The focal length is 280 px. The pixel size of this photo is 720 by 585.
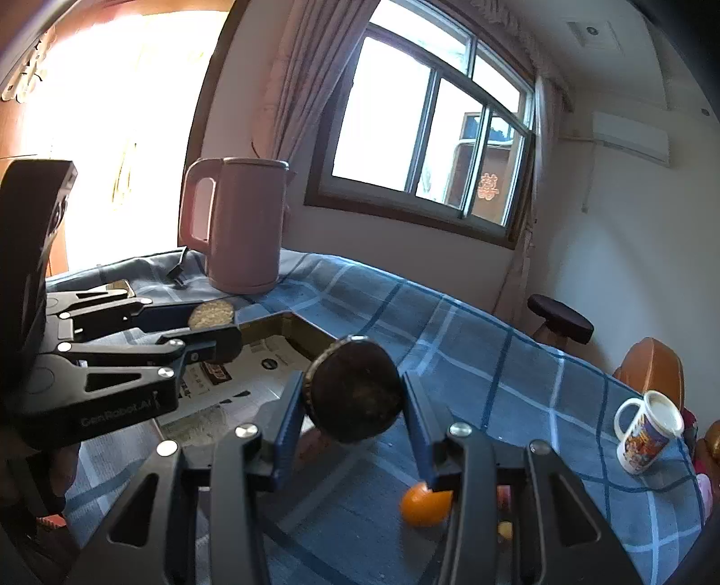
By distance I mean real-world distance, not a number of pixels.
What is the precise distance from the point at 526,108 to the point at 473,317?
252.2 cm

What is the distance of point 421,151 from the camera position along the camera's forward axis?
1.354m

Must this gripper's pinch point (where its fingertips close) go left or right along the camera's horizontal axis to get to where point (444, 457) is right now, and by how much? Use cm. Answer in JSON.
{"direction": "right", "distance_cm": 2.6}

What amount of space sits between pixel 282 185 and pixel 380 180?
3.671 ft

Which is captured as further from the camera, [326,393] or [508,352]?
[508,352]

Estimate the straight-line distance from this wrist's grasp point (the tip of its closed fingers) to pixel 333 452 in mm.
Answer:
118

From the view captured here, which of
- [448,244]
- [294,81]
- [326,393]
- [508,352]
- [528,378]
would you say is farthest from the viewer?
[448,244]

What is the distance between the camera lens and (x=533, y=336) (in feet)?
6.087

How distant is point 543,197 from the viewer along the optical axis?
1.830 metres

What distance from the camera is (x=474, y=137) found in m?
1.518

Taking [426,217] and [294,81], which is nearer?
[294,81]

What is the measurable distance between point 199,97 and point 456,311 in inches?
46.28

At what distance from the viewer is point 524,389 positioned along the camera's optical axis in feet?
1.067

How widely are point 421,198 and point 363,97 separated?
0.681 metres

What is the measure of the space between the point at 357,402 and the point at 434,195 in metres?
1.777

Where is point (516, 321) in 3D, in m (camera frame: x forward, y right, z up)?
(2.175, 1.498, -0.122)

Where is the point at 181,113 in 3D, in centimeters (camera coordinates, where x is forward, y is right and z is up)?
(75.7, -70.0, 80.4)

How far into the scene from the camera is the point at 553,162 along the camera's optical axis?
1.798 metres

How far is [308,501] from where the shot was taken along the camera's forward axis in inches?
6.34

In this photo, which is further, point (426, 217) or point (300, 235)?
point (426, 217)

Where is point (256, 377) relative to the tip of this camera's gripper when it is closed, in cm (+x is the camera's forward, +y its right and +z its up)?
(14.2, -10.0, -3.7)

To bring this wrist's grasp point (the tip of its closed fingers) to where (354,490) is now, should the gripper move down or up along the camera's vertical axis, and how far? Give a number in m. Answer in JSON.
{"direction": "down", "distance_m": 0.103}

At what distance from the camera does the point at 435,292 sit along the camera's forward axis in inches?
17.99

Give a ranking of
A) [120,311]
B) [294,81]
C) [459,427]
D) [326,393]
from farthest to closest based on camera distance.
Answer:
1. [294,81]
2. [120,311]
3. [326,393]
4. [459,427]

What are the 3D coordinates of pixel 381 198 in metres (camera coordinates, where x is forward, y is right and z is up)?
(1.388, 0.160, 0.585)

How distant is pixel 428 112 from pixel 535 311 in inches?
60.76

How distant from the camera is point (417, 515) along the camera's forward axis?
0.146 metres
